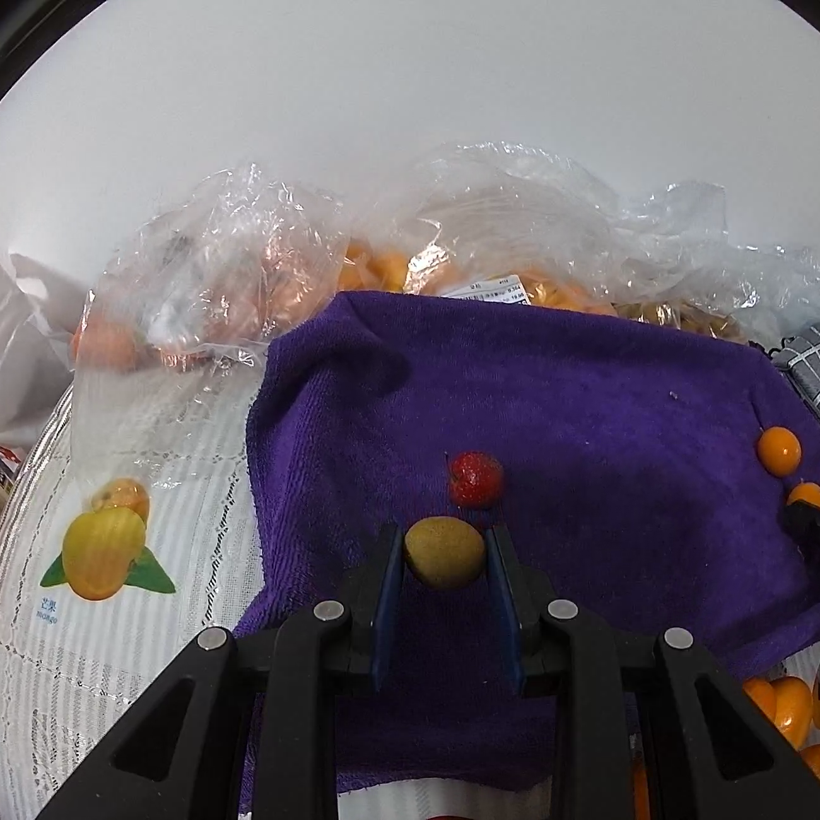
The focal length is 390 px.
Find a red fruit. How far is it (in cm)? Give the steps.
Pixel: (475, 474)
Edges: (476, 451), (476, 508)
Size in the image = 508 - 451 = 57 px
Real size ≈ 2.2 cm
Distance from the camera = focal length × real size / size in the image = 390 × 2.2 / 57 = 15.1 cm
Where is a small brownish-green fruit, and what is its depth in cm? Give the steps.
Pixel: (444, 550)
Edges: (445, 516), (445, 589)
Size in the image = 589 - 516 = 73 px
Real size ≈ 2.2 cm
Distance from the camera = focal length × real size / size in the image = 390 × 2.2 / 73 = 11.8 cm
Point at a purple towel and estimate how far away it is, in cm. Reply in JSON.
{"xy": [623, 431], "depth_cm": 20.0}
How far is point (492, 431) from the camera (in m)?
0.19
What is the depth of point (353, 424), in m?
0.16
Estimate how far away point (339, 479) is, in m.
0.13
